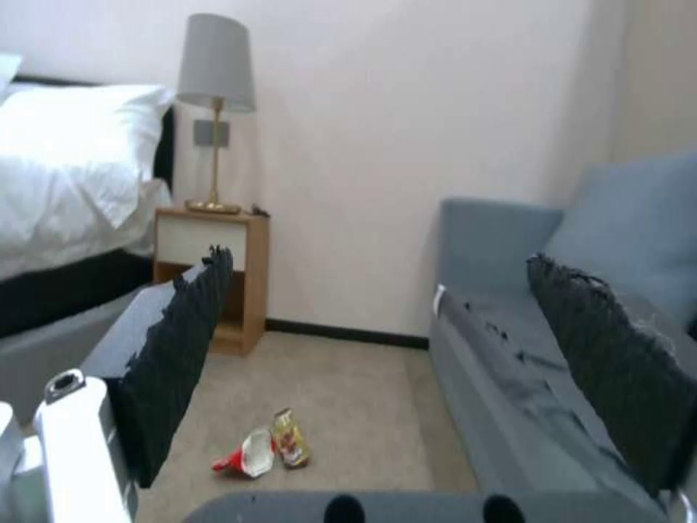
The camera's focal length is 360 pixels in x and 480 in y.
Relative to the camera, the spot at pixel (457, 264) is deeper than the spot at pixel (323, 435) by 0.49 meters.
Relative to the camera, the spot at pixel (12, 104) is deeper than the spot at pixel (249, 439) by 0.70 meters.
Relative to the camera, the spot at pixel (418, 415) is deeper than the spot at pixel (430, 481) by 0.30 meters.
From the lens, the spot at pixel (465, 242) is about 1.56 meters away.
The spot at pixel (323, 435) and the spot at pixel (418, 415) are 0.36 meters apart.
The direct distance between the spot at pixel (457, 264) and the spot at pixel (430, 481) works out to 0.80 meters.
